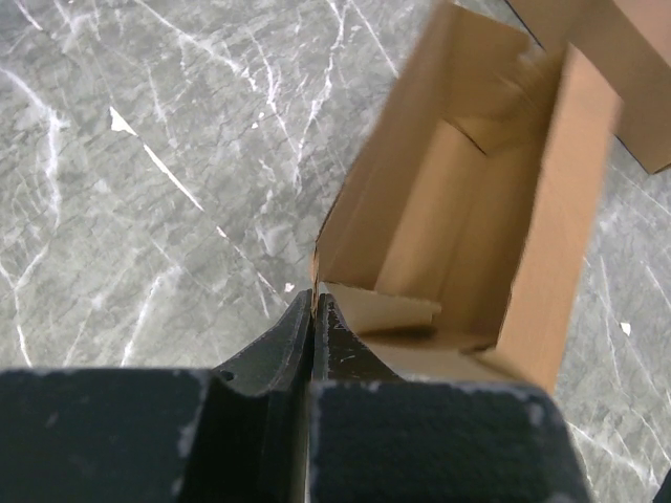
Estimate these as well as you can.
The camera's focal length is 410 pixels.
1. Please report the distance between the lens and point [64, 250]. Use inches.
about 9.6 in
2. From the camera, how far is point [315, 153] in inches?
about 11.6 in
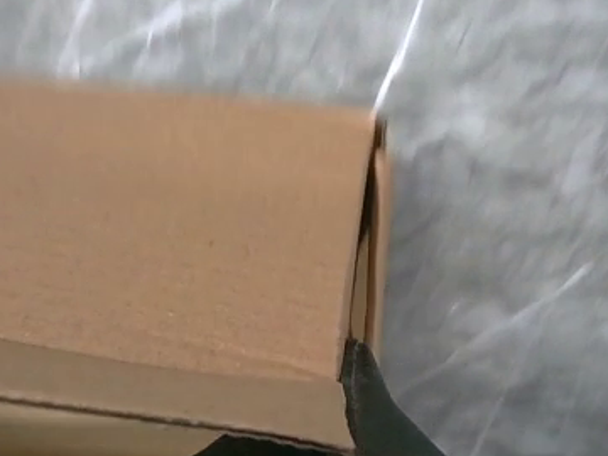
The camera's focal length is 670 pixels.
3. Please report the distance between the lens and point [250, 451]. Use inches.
about 3.4 in
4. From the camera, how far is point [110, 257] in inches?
about 4.7 in
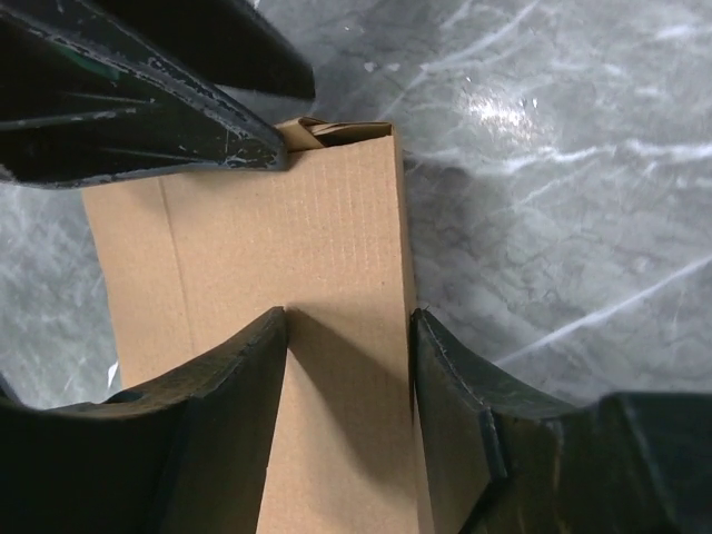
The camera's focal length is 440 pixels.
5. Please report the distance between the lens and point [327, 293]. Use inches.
about 5.5 in
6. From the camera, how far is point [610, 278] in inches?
about 5.6 in
